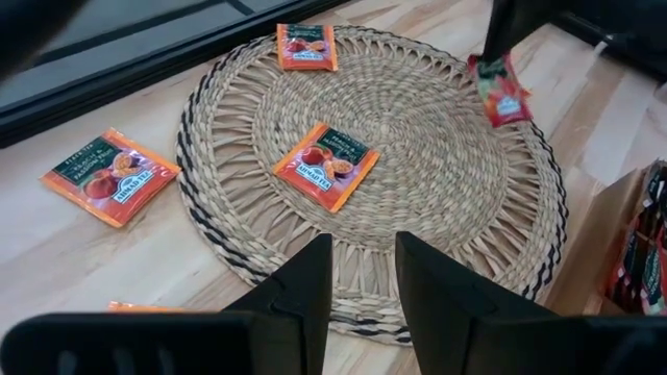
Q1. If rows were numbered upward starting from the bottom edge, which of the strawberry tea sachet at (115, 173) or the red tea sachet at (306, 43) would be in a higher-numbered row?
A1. the red tea sachet

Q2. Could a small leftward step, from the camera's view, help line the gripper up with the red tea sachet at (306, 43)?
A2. yes

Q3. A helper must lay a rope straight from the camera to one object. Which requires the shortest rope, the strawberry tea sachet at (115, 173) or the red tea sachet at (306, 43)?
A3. the strawberry tea sachet

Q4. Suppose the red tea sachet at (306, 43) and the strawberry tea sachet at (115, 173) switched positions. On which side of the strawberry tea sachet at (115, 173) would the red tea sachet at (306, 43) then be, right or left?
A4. left

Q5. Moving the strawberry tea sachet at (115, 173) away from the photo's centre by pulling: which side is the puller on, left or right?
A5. left

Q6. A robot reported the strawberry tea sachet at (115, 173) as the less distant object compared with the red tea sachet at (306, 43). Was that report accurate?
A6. yes

